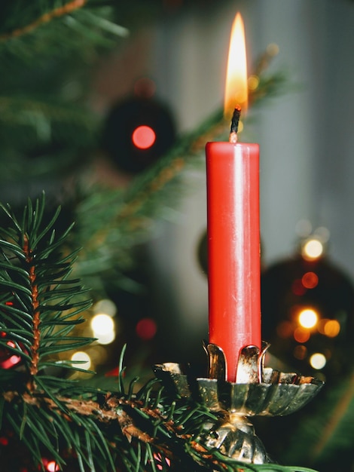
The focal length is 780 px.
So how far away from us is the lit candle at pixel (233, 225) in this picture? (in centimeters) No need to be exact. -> 18
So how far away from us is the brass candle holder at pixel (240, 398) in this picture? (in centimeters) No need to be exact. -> 17
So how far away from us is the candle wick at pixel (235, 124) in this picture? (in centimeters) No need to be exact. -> 18
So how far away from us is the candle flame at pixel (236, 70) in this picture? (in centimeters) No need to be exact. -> 20
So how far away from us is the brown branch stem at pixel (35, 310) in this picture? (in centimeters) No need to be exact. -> 17
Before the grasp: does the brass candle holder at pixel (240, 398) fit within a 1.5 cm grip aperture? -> No
